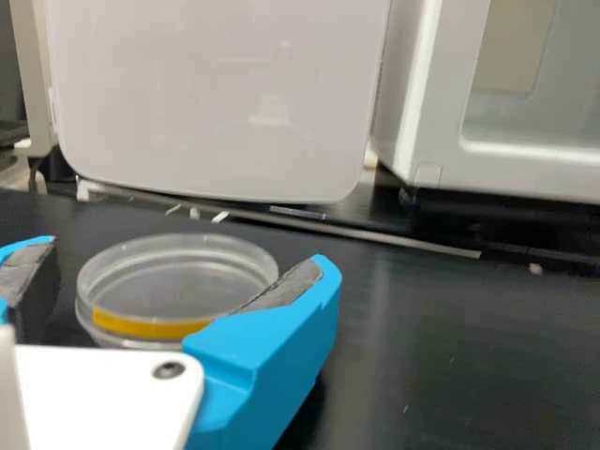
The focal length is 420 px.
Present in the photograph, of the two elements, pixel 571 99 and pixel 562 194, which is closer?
pixel 562 194

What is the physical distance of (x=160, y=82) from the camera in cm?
35.7

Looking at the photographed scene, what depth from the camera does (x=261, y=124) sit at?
35.9cm

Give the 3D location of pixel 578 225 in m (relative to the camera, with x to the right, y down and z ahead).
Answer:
(0.227, 0.001, 0.345)

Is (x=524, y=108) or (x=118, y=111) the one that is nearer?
(x=118, y=111)

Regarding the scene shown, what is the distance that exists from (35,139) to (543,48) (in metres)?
0.607

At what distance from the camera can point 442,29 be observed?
298 mm

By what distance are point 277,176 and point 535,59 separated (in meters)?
0.394

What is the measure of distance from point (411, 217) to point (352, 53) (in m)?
0.146

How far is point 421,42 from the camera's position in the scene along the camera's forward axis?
0.313 meters

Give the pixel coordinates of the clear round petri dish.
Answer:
(174, 281)

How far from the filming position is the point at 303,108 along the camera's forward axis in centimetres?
34.9

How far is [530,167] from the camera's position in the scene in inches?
12.78

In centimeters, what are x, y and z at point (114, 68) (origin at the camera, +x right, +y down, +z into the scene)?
(-15.5, -13.0, 35.7)

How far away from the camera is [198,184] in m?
0.386

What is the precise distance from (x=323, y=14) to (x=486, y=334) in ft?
0.826

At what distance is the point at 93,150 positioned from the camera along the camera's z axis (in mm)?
385

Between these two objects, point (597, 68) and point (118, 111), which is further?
point (597, 68)
